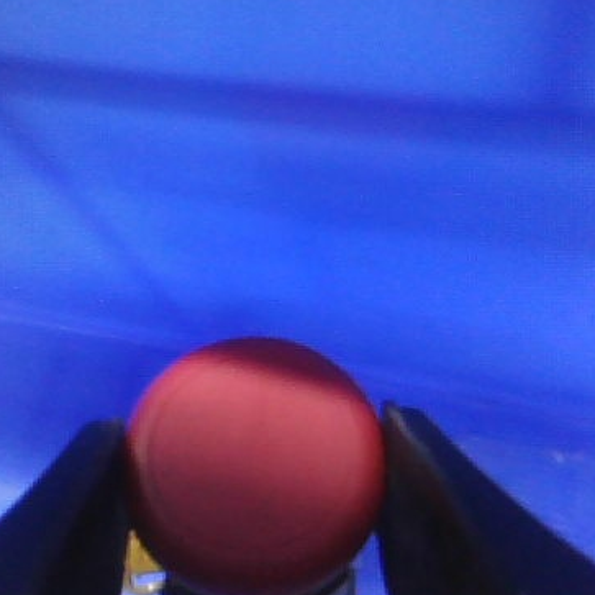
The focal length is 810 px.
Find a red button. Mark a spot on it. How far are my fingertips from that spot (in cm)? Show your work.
Where the fingertips would meet: at (258, 476), depth ≈ 11.7 cm
Red button: at (254, 438), depth ≈ 10.9 cm
Ahead = object depth − fingertip depth = 10.9 − 11.7 = -0.8 cm
Right of the fingertips ≈ -0.1 cm
Down from the fingertips ≈ -0.7 cm
Distance = √(ahead² + right² + down²) = √((-0.8)² + (-0.1)² + (-0.7)²) = 1.1 cm
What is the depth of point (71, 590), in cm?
8.2
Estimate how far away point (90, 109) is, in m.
0.105
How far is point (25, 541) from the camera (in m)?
0.081
